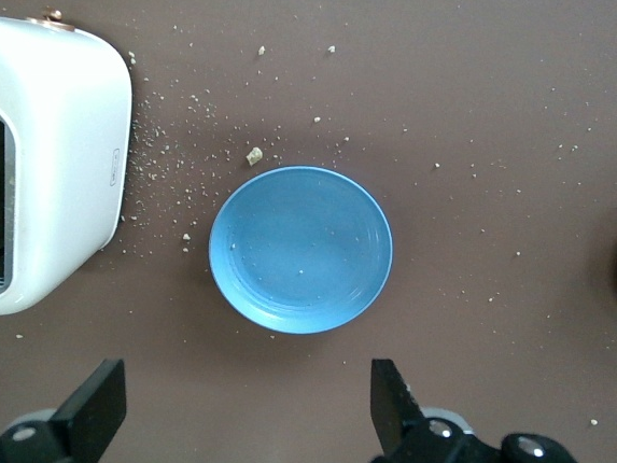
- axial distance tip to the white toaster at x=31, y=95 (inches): 4.7
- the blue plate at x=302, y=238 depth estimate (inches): 18.2
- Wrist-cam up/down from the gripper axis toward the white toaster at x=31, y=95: up
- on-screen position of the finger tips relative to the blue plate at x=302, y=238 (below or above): below
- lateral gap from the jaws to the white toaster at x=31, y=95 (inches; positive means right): -5.9
